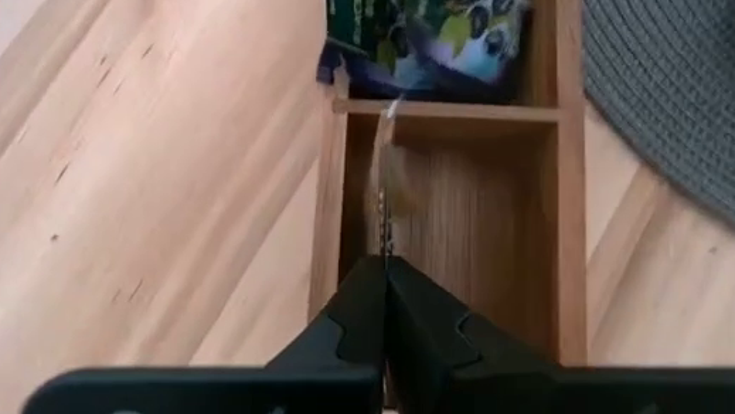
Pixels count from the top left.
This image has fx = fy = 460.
Operator: Depth to the dark blue-green sachet @ (422, 12), please.
Robot: roughly 143 millimetres
Operator: Estimate, in the real 3D scene, the distance from the surface at (367, 3) to the dark blue-green sachet @ (422, 12).
Robot: roughly 19 millimetres
Operator: Q: distance between the surface at (16, 268) and the surface at (266, 203)?
Robot: roughly 103 millimetres
Operator: Work out how far the surface at (731, 73) is from the surface at (606, 82).
Robot: roughly 51 millimetres
Operator: Which object lies further away from the lens, the surface at (367, 3) or the surface at (731, 73)?
Robot: the surface at (731, 73)
Operator: Guess how far the surface at (700, 220) is from the lens.
Robot: roughly 187 millimetres
Operator: If you measured from the camera, would the surface at (266, 203) or the surface at (441, 4) be closer?
Robot: the surface at (441, 4)
Operator: Range to the surface at (606, 82)?
Robot: roughly 192 millimetres
